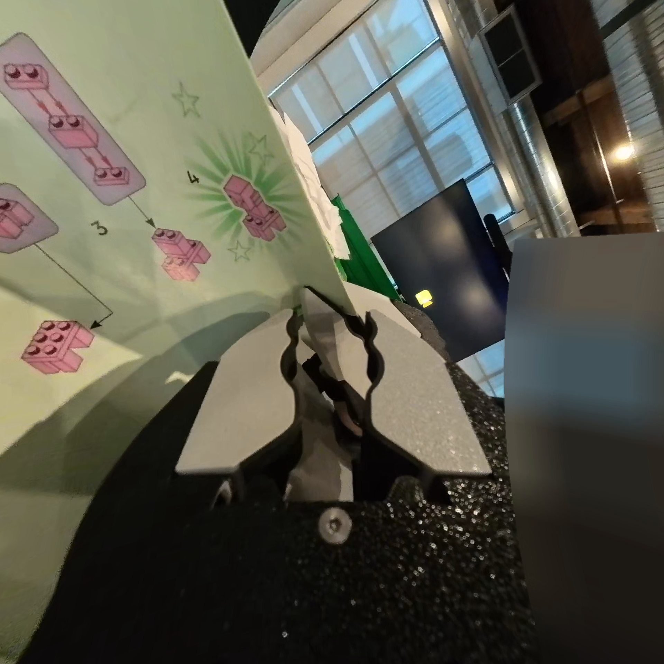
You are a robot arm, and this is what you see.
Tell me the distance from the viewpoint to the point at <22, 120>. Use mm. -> around 83 millimetres
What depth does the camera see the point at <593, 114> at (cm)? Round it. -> around 260 centimetres
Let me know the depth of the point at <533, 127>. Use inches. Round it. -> around 111 inches
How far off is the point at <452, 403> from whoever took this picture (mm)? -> around 79 millimetres
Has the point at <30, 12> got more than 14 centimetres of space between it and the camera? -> no
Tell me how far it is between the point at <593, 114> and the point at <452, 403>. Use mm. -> around 4052 millimetres
